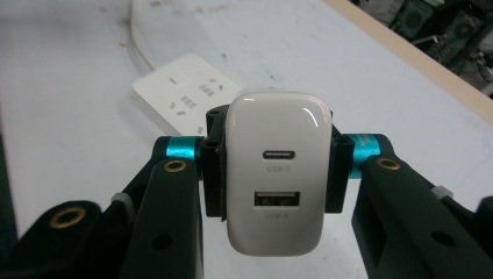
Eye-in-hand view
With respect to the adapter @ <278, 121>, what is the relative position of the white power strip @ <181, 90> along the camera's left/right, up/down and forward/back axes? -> 7.9 centimetres left, then 4.6 centimetres up, then 18.6 centimetres forward
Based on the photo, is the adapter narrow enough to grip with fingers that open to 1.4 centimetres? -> no
